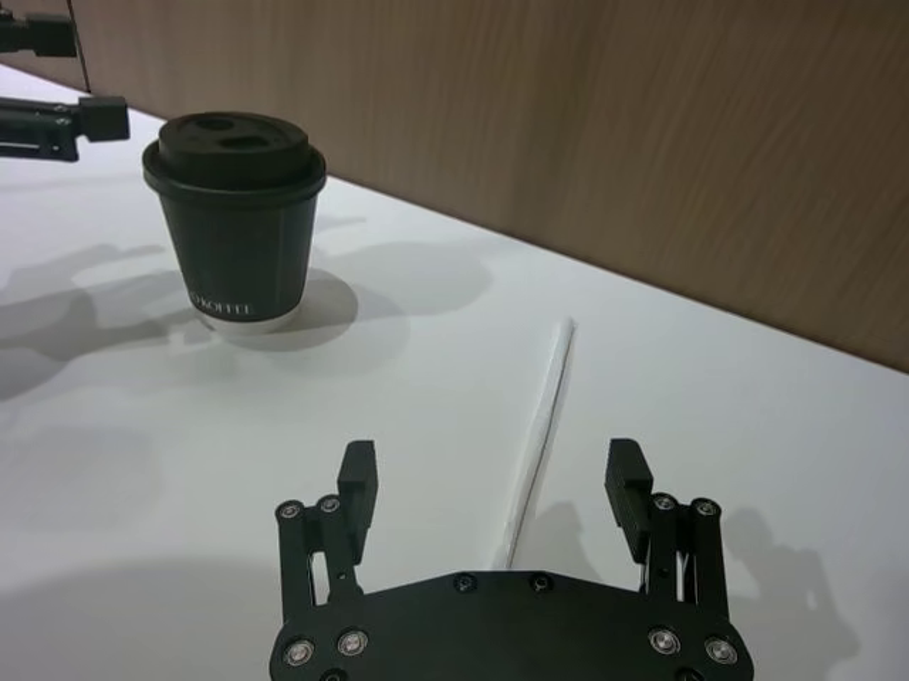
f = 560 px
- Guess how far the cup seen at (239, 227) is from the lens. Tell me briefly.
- In this image, the depth of the cup seen at (239, 227) is roughly 10.6 in.
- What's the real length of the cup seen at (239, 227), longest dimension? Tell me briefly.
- The overall length of the cup seen at (239, 227) works out to 4.5 in.
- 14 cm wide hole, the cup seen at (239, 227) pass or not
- Yes.
